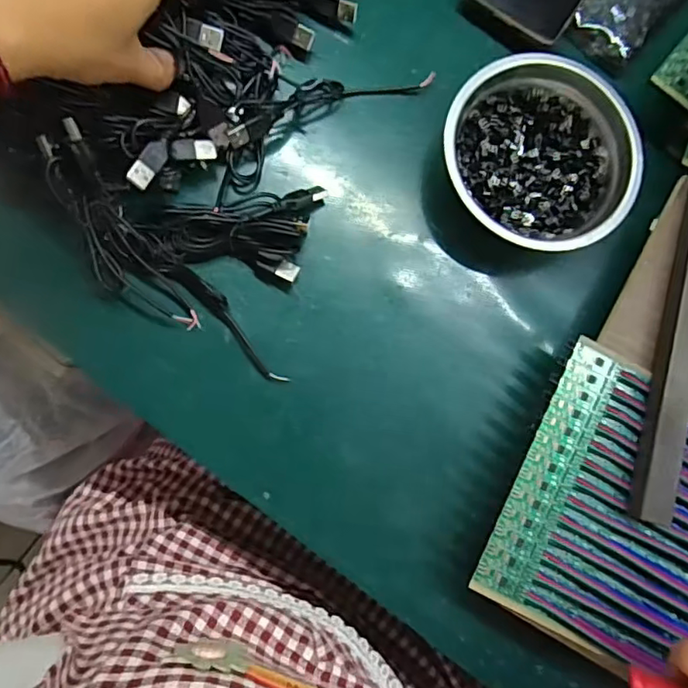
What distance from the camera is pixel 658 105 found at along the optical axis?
0.408 metres

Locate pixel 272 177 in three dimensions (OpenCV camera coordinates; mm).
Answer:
(-48, -112, 385)

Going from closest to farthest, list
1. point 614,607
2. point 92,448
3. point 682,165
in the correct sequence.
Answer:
point 614,607, point 682,165, point 92,448

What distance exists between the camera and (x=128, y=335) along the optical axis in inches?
13.84

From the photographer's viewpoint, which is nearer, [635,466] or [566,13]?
[635,466]

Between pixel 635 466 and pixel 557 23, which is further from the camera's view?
pixel 557 23

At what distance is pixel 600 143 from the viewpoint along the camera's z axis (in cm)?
39.0

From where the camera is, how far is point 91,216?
13.23 inches

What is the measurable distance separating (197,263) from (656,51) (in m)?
0.358

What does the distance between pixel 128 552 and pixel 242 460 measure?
0.490ft

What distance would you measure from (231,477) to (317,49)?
29.5 cm

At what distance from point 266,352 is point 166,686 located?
0.628 feet

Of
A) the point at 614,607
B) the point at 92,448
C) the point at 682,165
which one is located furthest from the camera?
the point at 92,448

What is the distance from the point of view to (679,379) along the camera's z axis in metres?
0.342

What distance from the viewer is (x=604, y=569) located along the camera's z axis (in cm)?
34.1

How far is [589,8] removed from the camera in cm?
40.7

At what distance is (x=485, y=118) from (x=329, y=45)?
0.121 m

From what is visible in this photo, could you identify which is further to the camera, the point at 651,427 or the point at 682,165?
the point at 682,165

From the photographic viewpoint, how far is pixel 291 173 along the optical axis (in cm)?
38.8

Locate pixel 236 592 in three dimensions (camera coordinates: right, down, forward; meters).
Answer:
(-0.074, 0.170, 0.394)

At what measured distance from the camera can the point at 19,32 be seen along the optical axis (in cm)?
25.1

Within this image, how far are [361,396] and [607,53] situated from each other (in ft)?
0.997

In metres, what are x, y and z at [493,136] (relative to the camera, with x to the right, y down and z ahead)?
(0.101, -0.139, 0.386)
